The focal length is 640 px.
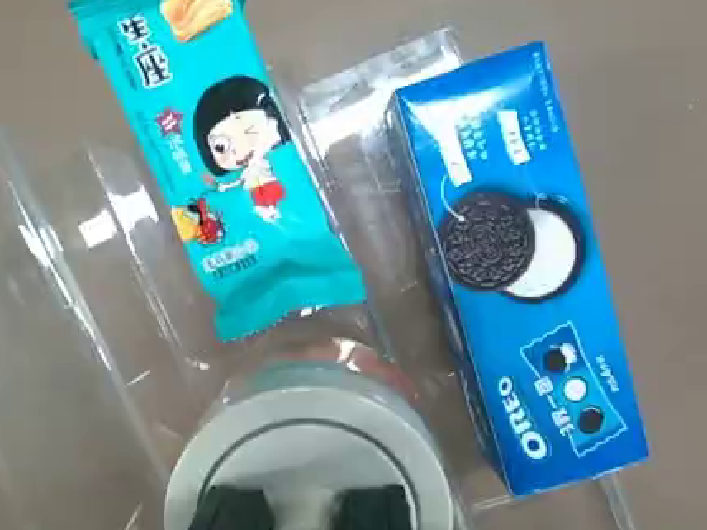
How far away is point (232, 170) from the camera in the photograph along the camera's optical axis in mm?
205

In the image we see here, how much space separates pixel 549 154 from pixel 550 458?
12.3cm

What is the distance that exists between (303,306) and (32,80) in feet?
0.666

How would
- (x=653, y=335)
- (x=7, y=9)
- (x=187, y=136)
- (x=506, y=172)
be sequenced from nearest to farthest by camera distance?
1. (x=187, y=136)
2. (x=506, y=172)
3. (x=7, y=9)
4. (x=653, y=335)

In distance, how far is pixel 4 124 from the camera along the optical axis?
32.2 cm

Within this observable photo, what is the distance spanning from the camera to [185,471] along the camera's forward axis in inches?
6.34

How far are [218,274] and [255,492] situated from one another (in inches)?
3.18

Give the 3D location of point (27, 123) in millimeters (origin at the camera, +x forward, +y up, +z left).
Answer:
(323, 71, 163)

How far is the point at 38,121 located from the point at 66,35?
0.044 metres

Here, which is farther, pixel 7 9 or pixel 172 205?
pixel 7 9

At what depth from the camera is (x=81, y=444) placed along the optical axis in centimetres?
33.4

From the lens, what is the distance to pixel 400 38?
0.329m

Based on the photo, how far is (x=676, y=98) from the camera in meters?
0.339

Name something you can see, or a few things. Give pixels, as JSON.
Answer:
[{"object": "glass cookie jar", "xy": [339, 365]}]

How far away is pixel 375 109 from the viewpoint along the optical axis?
33.1 cm

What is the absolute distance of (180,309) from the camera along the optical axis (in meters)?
0.332

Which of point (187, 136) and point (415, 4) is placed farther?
point (415, 4)

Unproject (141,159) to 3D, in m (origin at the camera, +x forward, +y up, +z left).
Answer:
(0.326, 0.053, 0.107)
